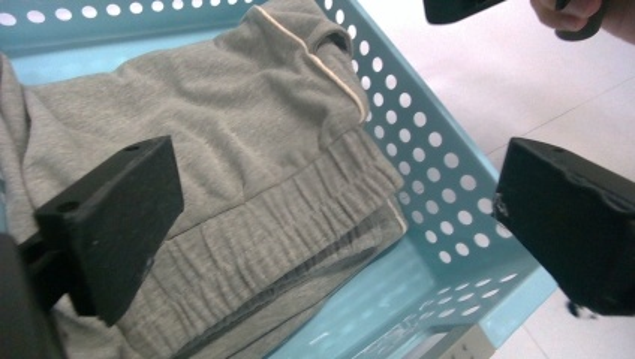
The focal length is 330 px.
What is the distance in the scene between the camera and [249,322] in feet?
0.52

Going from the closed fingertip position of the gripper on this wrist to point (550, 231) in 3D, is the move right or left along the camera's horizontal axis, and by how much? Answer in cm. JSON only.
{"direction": "right", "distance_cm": 4.9}

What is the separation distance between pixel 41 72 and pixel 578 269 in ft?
0.94

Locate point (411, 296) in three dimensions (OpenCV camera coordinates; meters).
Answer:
(0.059, 0.074, 0.204)

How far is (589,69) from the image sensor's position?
43.4 cm

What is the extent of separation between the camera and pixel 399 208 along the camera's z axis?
0.22 m

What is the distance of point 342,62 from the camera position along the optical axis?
0.625ft

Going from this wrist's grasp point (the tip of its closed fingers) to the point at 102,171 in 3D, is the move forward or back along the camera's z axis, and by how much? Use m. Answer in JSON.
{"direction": "back", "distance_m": 0.044}

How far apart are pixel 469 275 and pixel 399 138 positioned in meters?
0.09

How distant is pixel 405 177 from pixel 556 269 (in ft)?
0.46

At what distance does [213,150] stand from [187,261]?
0.07 m

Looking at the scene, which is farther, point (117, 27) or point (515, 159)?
point (117, 27)

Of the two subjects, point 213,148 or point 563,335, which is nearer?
point 213,148

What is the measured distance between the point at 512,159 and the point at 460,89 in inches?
11.03

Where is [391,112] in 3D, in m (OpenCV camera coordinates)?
(0.046, -0.042, 0.203)

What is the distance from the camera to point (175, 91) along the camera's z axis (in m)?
0.21

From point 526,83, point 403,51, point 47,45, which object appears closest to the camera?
point 47,45

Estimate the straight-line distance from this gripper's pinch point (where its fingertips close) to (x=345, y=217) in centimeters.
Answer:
6.1

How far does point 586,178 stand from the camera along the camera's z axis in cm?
6.6

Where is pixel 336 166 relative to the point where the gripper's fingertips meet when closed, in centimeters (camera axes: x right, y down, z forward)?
(0.5, -0.2, 6.5)

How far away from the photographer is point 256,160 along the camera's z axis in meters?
0.18

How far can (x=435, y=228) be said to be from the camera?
0.20m

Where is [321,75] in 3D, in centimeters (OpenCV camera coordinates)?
(0.2, -6.0, 18.8)

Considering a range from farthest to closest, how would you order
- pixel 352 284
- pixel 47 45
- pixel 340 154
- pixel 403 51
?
pixel 403 51
pixel 47 45
pixel 352 284
pixel 340 154

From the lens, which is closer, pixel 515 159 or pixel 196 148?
pixel 515 159

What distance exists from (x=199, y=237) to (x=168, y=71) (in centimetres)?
12.3

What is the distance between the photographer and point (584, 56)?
450 millimetres
